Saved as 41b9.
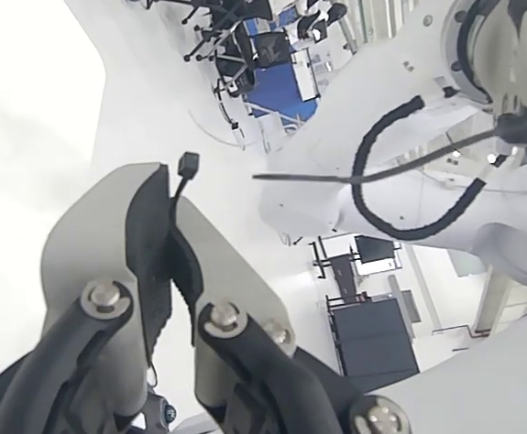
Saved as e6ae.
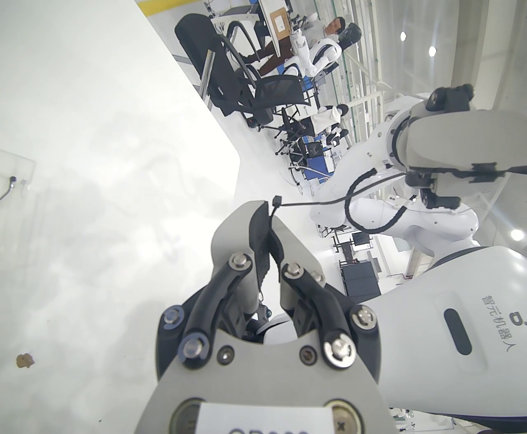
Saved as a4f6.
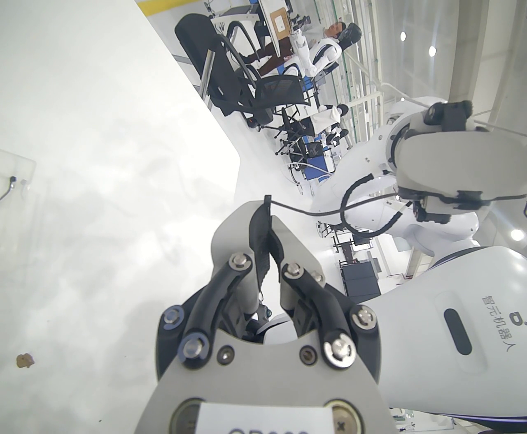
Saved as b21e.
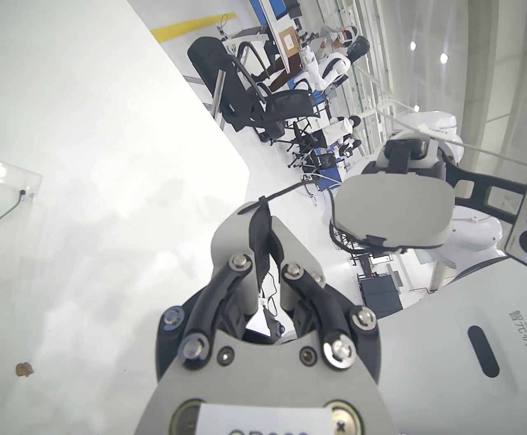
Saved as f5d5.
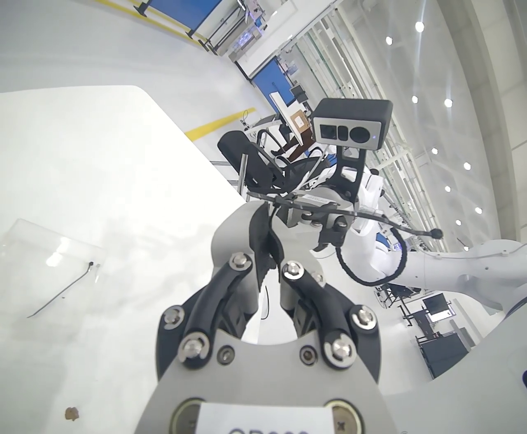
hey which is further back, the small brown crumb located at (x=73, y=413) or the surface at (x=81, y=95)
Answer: The surface at (x=81, y=95).
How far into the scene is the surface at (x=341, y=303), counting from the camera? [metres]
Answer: 0.08 m.
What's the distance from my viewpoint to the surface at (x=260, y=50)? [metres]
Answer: 4.55 m.
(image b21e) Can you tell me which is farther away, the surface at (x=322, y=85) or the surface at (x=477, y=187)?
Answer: The surface at (x=322, y=85).
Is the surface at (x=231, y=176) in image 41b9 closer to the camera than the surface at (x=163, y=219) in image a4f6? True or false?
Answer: False.
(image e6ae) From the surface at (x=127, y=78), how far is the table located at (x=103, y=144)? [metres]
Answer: 0.15 m.
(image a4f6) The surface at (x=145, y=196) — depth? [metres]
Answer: 0.29 m.
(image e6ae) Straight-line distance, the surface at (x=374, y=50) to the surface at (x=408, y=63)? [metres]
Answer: 0.94 m.
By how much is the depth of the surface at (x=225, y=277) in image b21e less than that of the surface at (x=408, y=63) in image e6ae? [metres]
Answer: 4.38 m.
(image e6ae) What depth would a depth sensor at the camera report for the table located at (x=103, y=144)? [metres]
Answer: 0.25 m.
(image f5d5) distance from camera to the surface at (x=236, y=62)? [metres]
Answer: 4.92 m.
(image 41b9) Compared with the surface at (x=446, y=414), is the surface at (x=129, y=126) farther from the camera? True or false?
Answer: True.
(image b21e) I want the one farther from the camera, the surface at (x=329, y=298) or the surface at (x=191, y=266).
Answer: The surface at (x=191, y=266).
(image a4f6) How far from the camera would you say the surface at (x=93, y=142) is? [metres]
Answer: 0.24 m.
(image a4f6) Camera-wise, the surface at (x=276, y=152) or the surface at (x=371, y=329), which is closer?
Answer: The surface at (x=371, y=329).
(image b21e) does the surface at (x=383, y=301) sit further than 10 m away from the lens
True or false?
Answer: False.
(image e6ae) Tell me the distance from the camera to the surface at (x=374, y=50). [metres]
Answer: 4.78 m.
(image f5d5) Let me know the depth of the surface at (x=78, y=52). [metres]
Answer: 1.19 m.
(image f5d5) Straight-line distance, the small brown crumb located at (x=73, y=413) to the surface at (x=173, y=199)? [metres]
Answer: 0.34 m.
